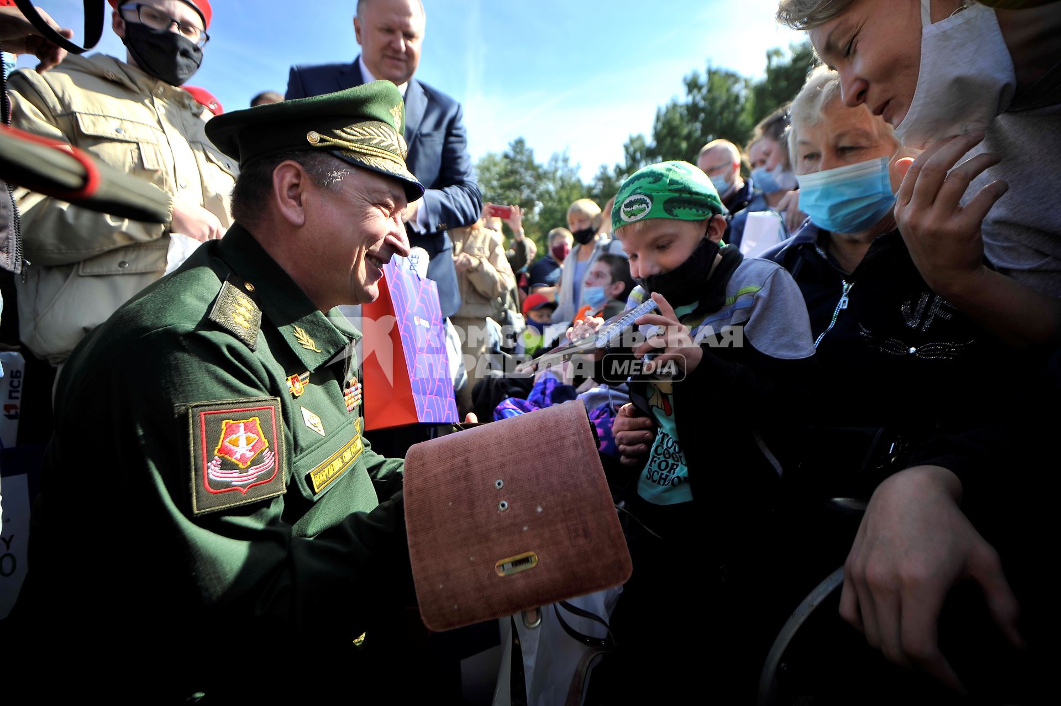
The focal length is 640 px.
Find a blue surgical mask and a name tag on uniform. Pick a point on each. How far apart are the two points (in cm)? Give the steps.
Blue surgical mask: at (848, 195), depth ~ 92.5 cm
Name tag on uniform: at (337, 462), depth ~ 75.4 cm
Difference across the image ~ 76.8 cm
Depth difference = 92.5 - 75.4 = 17.1 cm
Straight-line distance = sqrt(difference across the image**2 + depth difference**2) = sqrt(76.8**2 + 17.1**2) = 78.7 cm
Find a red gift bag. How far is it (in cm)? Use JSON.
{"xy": [406, 355], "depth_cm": 108.5}
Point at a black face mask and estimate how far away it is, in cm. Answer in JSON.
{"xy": [683, 276], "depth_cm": 94.3}
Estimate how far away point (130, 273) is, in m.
1.040
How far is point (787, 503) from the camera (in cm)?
83.9
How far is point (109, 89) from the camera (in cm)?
108.6
